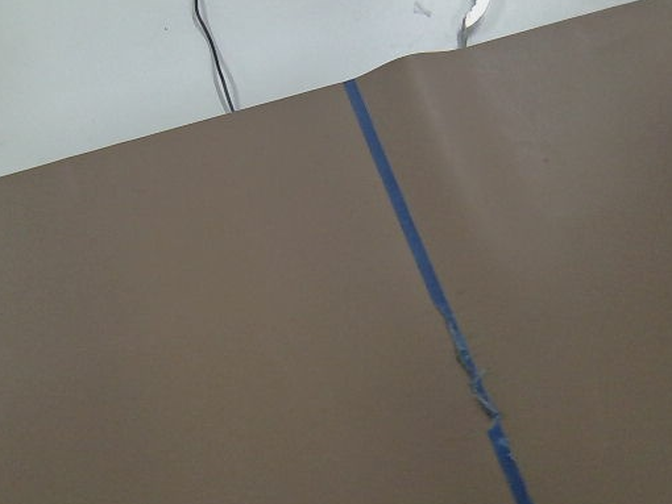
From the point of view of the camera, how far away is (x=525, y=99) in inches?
19.64

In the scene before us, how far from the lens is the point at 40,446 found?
0.403m

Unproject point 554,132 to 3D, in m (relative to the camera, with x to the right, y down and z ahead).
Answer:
(0.171, -0.094, 0.490)

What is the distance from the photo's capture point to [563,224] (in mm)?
464

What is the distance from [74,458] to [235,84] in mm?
384

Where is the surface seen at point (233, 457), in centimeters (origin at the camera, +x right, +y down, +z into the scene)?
(-6.8, 13.7, 40.5)

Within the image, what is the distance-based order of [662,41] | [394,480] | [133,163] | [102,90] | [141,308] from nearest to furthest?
[394,480] < [141,308] < [133,163] < [662,41] < [102,90]

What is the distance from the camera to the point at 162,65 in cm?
62.5

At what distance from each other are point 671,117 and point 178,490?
0.463m

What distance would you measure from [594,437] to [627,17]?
1.140 ft

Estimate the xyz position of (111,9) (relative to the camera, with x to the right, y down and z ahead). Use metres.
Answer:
(-0.240, -0.259, 0.646)

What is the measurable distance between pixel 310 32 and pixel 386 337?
364 mm

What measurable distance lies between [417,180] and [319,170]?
0.075 meters

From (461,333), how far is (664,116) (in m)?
0.246

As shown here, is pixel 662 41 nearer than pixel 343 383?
No

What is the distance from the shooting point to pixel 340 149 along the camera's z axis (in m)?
0.481

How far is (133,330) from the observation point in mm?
430

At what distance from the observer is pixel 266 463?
1.325 ft

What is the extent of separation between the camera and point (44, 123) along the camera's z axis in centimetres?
60.0

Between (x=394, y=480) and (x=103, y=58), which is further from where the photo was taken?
(x=103, y=58)

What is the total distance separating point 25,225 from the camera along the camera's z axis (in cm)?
45.4

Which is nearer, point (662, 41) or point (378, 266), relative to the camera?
point (378, 266)

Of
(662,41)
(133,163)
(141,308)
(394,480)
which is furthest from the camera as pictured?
(662,41)
